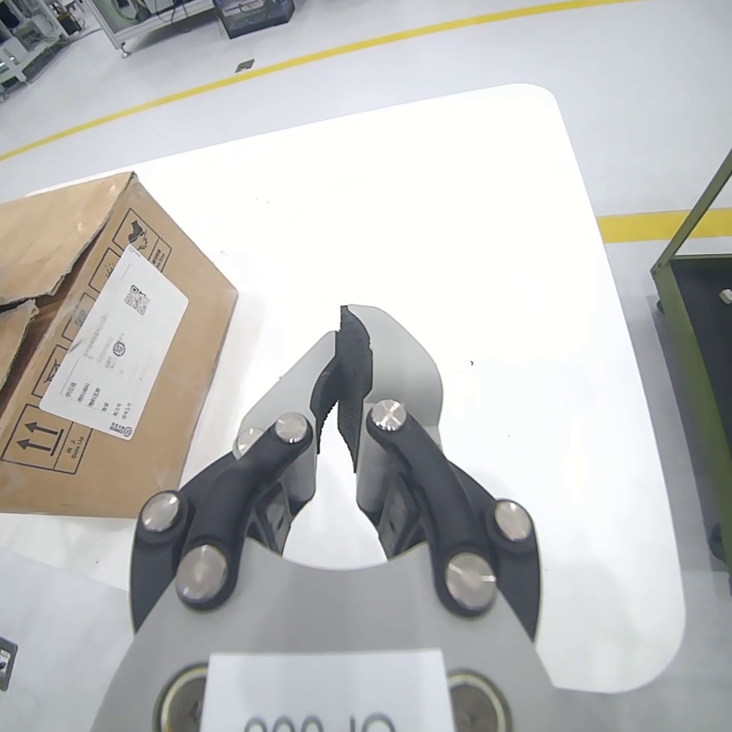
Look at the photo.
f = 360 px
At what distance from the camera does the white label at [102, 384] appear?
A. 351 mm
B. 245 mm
B.
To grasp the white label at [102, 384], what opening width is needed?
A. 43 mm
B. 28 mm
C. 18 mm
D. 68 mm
D.
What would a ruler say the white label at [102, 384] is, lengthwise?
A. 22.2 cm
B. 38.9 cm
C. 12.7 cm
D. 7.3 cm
C.
